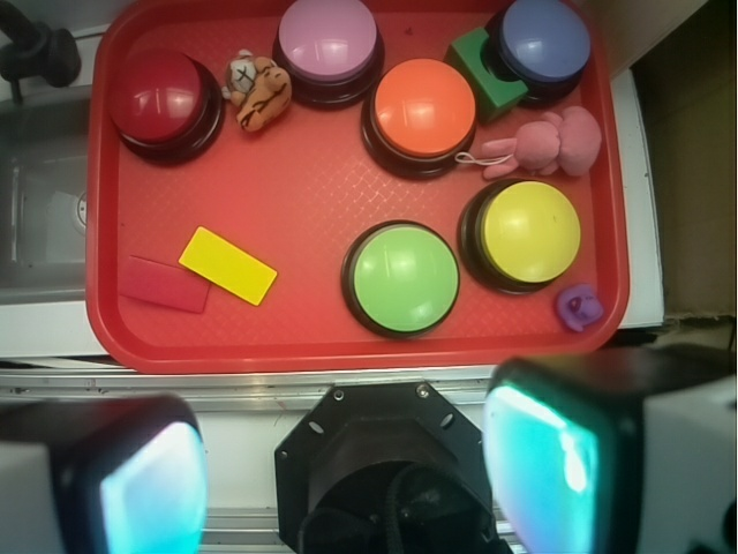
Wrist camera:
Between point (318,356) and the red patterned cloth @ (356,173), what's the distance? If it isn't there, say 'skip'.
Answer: skip
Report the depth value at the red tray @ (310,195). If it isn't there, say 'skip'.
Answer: approx. 28.9 cm
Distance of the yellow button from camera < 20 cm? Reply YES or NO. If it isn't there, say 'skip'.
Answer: NO
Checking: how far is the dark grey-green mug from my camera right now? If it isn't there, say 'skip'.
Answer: skip
